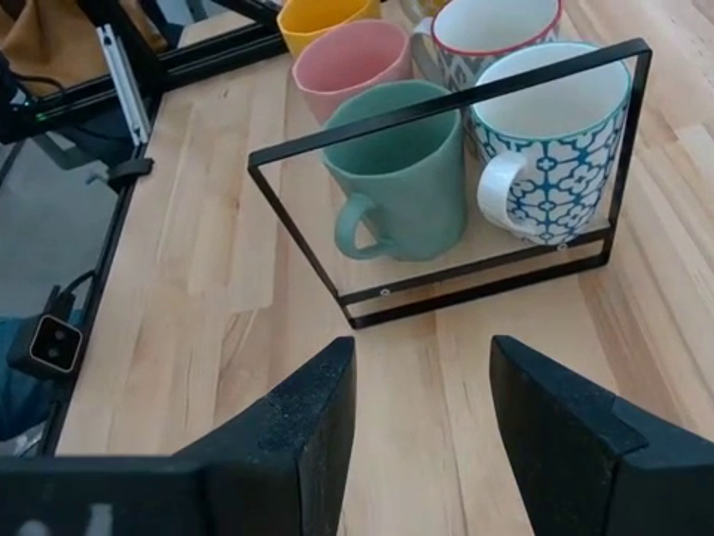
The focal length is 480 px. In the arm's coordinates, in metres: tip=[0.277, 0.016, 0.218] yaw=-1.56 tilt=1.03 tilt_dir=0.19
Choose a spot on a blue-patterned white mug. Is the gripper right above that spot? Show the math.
Blue-patterned white mug: at (546, 127)
Spot straight below the gripper: (505, 525)
Gap right in the image ≈ 0.056 m
Gap up in the image ≈ 0.158 m
Image right, in the arm's axes = (cos(yaw), sin(yaw)) = (cos(-1.56), sin(-1.56)) = (0.011, -1.000)
Image up, in the arm's axes = (-sin(yaw), cos(yaw)) = (1.000, 0.011)
Move = gap right · image right + gap up · image up = 0.056 · (0.011, -1.000) + 0.158 · (1.000, 0.011) = (0.159, -0.054) m
Goal = tip + move = (0.277, 0.016) + (0.159, -0.054) = (0.436, -0.038) m
Distance to move = √(0.159² + (-0.054)²) = 0.168 m
Lined up (within 0.02 m)? 0.168 ≥ 0.02, so no
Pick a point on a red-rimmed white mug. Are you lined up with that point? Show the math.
Red-rimmed white mug: at (478, 30)
Spot straight below the gripper: (505, 525)
Gap right in the image ≈ 0.035 m, ignoring height (the point only appears left of the landing spot because of the viewpoint)
Gap up in the image ≈ 0.308 m
Image right, in the arm's axes = (cos(yaw), sin(yaw)) = (cos(-1.56), sin(-1.56)) = (0.011, -1.000)
Image up, in the arm's axes = (-sin(yaw), cos(yaw)) = (1.000, 0.011)
Move = gap right · image right + gap up · image up = 0.035 · (0.011, -1.000) + 0.308 · (1.000, 0.011) = (0.308, -0.032) m
Goal = tip + move = (0.277, 0.016) + (0.308, -0.032) = (0.585, -0.016) m
Distance to move = √(0.308² + (-0.032)²) = 0.310 m
Lined up (within 0.02 m)? 0.310 ≥ 0.02, so no
